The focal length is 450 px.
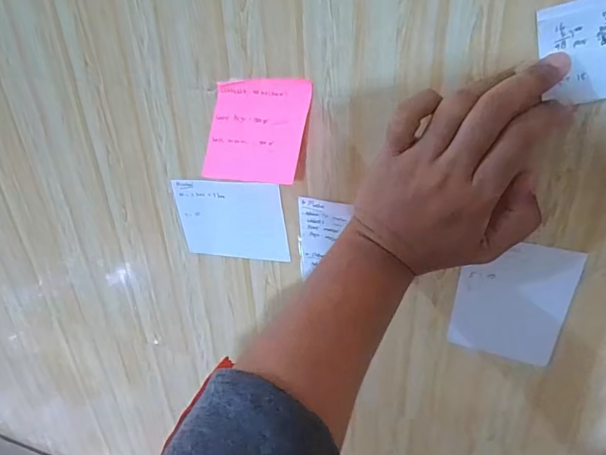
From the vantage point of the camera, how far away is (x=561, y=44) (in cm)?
24.9

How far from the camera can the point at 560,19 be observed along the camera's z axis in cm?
24.3

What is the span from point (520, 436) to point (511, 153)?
0.274m

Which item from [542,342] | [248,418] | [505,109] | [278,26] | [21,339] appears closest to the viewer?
[248,418]

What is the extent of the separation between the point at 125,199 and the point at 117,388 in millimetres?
308

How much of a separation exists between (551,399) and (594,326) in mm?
80

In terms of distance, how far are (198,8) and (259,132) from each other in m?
0.095

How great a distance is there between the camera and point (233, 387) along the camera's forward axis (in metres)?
0.219

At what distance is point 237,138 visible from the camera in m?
0.330

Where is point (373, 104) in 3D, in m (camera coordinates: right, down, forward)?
(0.047, -0.082, 0.303)

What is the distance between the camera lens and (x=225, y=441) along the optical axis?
199 mm

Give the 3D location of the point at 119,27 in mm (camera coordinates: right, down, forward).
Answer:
(-142, -154, 351)

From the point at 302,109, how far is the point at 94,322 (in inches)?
15.91

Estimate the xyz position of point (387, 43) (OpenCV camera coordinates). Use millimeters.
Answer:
(52, -115, 283)

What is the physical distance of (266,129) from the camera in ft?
1.061

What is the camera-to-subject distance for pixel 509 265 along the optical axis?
0.322 m

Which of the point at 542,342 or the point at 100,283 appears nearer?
the point at 542,342

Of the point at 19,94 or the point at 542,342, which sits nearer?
the point at 542,342

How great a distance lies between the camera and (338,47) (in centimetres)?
29.5

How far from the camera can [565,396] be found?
0.357m

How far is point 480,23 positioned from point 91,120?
0.326 metres

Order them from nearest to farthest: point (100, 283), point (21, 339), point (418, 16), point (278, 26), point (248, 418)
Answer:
point (248, 418)
point (418, 16)
point (278, 26)
point (100, 283)
point (21, 339)
